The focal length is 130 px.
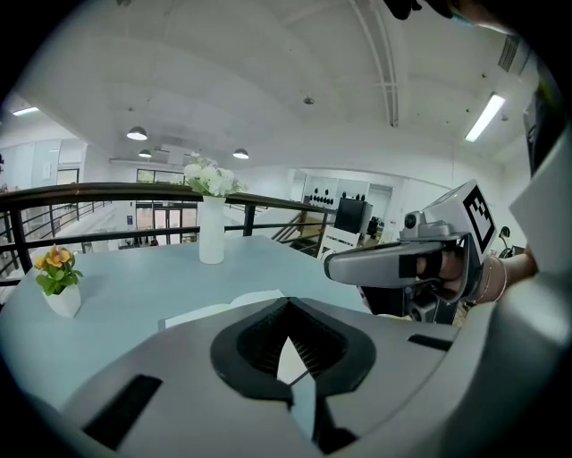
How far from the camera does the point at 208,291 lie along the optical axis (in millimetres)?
311

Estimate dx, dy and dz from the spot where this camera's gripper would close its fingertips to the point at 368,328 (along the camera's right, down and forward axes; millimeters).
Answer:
(35, -1, -55)

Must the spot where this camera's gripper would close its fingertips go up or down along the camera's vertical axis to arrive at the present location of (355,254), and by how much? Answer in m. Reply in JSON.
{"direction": "up", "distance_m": 0.032}

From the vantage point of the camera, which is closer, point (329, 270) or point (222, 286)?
point (329, 270)

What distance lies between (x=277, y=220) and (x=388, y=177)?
351.0 cm

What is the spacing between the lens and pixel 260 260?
1.830ft

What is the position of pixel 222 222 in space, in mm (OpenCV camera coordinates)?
(-232, -27, 459)

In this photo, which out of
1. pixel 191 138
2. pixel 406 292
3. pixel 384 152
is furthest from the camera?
pixel 191 138

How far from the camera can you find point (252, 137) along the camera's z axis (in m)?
4.360

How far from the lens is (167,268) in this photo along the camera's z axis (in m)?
0.339

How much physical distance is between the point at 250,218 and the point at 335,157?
3.457 meters

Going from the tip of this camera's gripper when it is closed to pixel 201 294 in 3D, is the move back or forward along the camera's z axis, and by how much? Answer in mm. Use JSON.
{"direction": "forward", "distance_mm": 182}

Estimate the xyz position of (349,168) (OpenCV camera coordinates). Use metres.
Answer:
(1.673, -1.614, 3.192)

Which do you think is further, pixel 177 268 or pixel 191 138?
pixel 191 138

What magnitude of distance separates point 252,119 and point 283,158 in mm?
1639

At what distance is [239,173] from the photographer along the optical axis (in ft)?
19.040

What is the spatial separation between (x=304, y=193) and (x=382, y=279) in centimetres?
547.7

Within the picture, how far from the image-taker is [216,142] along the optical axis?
448.4 cm

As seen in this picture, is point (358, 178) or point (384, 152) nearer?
point (384, 152)

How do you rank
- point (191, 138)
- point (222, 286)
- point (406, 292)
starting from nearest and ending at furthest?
point (406, 292) → point (222, 286) → point (191, 138)

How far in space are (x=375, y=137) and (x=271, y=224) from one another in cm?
358.8

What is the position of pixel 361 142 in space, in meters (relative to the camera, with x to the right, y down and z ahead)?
(1.940, -2.254, 2.871)

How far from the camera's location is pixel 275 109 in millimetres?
3074

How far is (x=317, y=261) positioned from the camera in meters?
0.665

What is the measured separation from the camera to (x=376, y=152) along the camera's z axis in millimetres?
2699

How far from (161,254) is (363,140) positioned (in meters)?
4.195

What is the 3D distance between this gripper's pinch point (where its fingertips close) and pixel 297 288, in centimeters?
33.5
